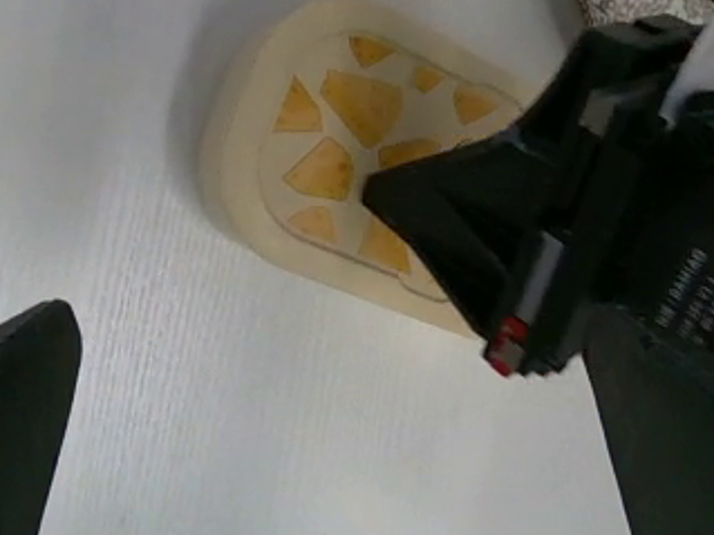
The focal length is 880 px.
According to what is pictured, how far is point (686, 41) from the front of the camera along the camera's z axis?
0.225 m

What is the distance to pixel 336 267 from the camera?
31.7cm

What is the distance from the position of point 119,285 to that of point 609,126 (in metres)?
0.204

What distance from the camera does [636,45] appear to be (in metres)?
0.213

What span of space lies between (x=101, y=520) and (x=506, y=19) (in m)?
0.273

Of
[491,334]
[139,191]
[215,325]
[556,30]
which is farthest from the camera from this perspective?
[556,30]

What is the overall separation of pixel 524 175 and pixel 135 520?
0.694ft

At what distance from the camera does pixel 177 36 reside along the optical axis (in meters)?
0.329

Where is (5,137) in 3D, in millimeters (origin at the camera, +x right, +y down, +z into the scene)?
(-126, -47, 309)

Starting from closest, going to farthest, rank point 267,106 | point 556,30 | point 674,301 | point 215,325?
1. point 674,301
2. point 267,106
3. point 215,325
4. point 556,30

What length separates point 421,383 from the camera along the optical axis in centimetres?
39.8

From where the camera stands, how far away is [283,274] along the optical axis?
36.2 cm

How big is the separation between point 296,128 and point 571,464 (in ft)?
0.781

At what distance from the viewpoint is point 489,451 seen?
419mm

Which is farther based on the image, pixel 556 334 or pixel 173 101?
pixel 173 101

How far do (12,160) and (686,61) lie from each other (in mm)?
230

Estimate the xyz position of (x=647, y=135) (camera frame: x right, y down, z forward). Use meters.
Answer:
(0.068, -0.031, 0.202)

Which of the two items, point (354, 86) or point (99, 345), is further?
point (99, 345)

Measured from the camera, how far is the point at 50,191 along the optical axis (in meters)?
0.319

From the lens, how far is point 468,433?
41.2 cm

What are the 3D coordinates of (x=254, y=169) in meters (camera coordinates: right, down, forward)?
(-0.035, -0.034, 0.299)

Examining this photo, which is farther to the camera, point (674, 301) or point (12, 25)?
point (12, 25)

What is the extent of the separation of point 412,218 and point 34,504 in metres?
0.184
